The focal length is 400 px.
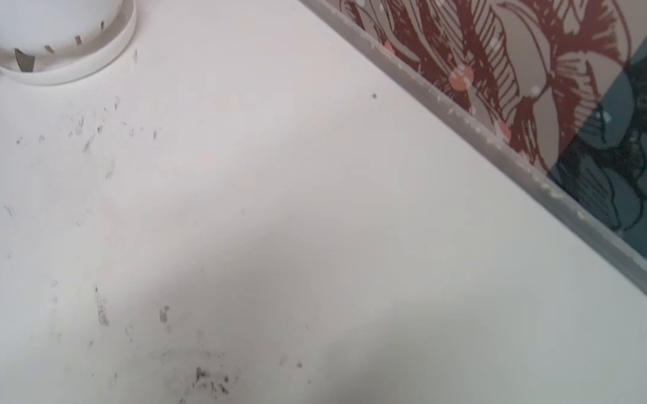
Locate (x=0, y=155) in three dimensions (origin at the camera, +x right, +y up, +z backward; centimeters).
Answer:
(-21.3, 2.9, -23.4)

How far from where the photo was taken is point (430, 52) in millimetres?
347

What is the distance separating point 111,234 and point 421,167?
18.1 centimetres

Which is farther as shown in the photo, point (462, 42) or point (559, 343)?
point (462, 42)

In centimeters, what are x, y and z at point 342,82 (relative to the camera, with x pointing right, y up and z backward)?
(1.0, 7.6, -28.9)

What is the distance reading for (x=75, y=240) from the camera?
0.204 meters

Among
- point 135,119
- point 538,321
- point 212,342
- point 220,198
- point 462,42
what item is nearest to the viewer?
point 212,342

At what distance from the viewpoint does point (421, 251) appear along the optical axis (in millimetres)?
218

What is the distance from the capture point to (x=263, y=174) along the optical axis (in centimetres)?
24.0

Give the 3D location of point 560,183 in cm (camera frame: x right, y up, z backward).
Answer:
(15.3, 1.1, -30.2)

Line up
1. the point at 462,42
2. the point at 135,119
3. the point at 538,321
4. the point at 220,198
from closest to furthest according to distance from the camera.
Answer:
the point at 538,321, the point at 220,198, the point at 135,119, the point at 462,42

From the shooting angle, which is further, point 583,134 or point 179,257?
point 583,134

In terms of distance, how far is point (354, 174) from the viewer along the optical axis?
244mm

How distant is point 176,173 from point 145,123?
51 mm

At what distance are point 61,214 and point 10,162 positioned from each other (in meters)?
0.061

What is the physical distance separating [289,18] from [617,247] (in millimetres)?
270

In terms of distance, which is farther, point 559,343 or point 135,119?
point 135,119

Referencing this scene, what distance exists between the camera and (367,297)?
0.662ft

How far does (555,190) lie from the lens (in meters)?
0.306

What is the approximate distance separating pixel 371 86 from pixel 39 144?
0.746 feet

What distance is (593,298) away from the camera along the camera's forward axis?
21.3 cm

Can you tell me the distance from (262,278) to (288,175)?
0.064m

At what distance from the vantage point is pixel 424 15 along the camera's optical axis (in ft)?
1.107
